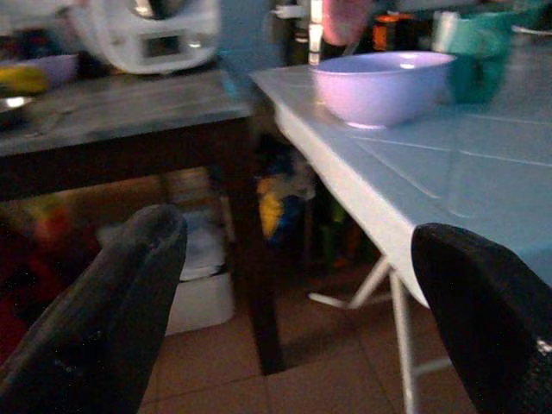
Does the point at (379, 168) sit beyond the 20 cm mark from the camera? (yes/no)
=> yes
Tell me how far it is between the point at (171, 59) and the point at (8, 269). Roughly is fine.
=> 62 cm
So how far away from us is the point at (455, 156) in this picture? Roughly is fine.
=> 29 cm
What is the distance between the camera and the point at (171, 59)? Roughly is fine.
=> 80 cm
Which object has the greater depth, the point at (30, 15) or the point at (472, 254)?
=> the point at (30, 15)
